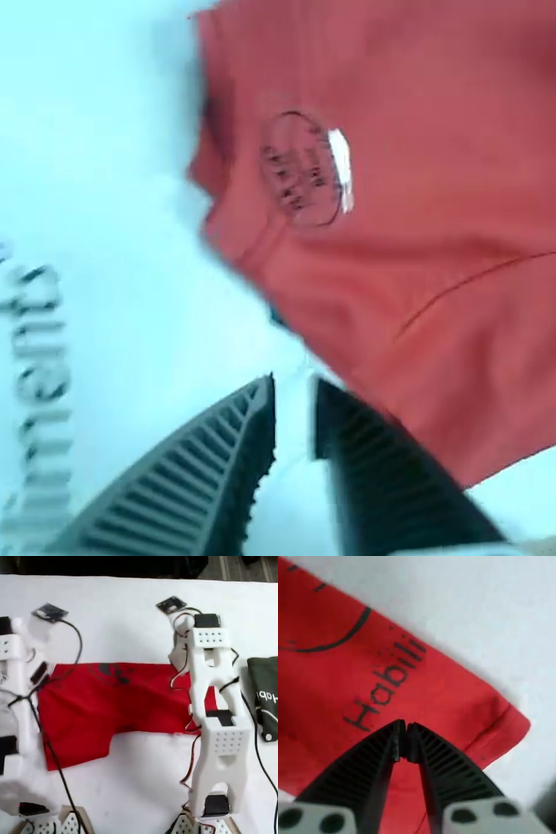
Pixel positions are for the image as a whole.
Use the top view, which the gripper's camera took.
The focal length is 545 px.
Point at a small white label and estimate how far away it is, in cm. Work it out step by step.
Position in the image: (339, 170)
Endpoints: (336, 129), (351, 208)
Span in the image = sqrt((351 - 336)**2 + (208 - 129)**2) = 80 px
Actual span ~ 2.8 cm
Depth = focal length * actual span / span in the image = 545 * 2.8 / 80 = 19.1 cm
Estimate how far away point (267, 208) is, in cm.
19.1
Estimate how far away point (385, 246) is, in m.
0.201
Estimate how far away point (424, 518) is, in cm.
8.8
